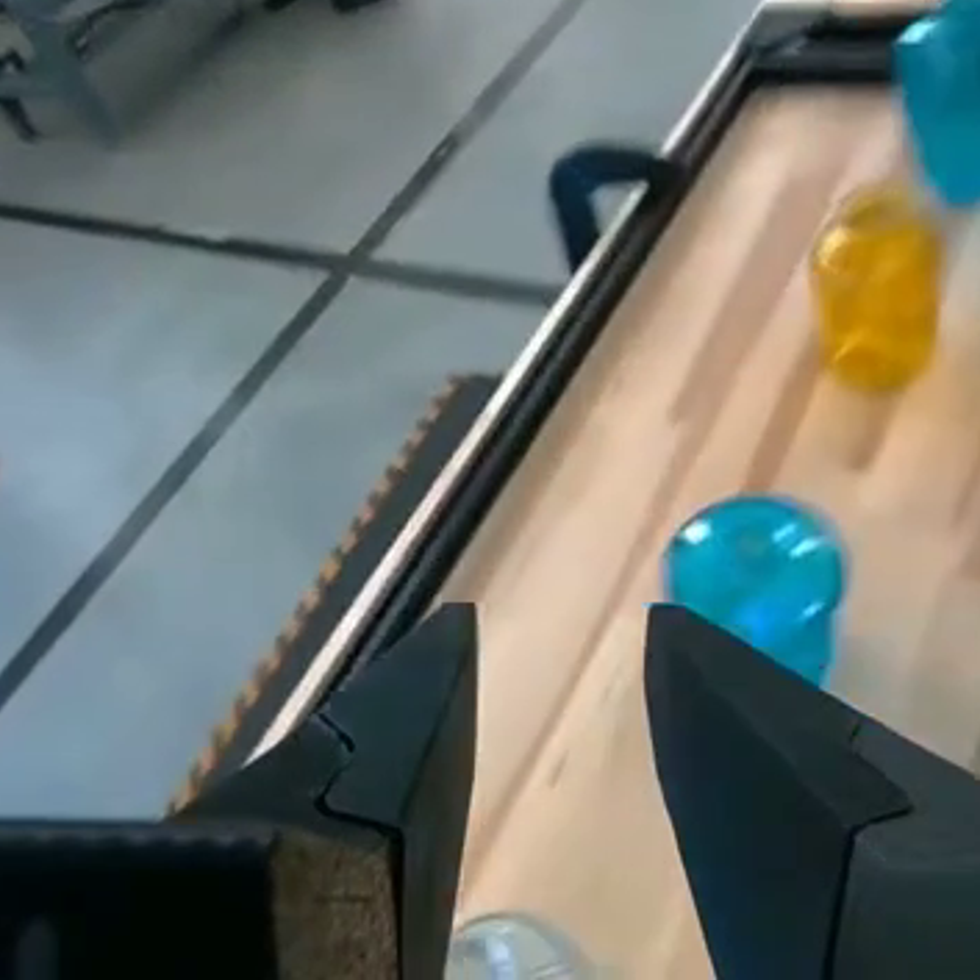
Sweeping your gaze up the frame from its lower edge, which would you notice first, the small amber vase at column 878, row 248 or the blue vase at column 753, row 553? the blue vase
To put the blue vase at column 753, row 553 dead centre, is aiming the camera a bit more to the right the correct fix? yes
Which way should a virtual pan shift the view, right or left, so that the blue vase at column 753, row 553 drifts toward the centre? right
